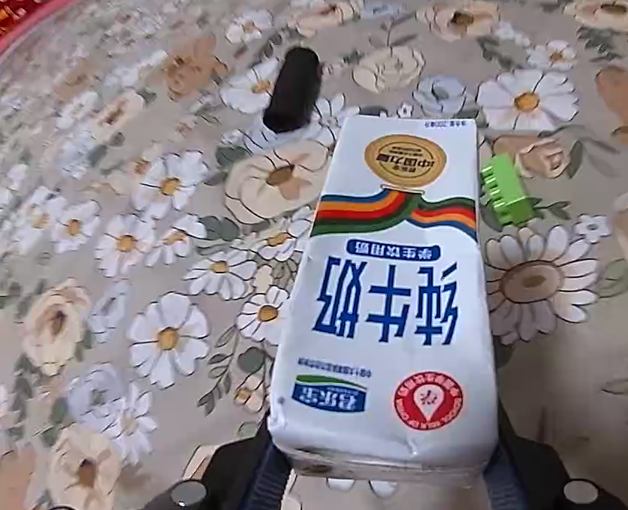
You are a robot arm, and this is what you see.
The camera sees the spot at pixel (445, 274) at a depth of 110 mm.
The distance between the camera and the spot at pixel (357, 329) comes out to 103 mm.
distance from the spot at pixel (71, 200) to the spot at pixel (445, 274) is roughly 469 mm
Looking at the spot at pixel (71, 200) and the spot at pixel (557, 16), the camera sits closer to the spot at pixel (557, 16).
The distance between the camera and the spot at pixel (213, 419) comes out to 263 mm.
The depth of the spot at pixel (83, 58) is 781 mm.
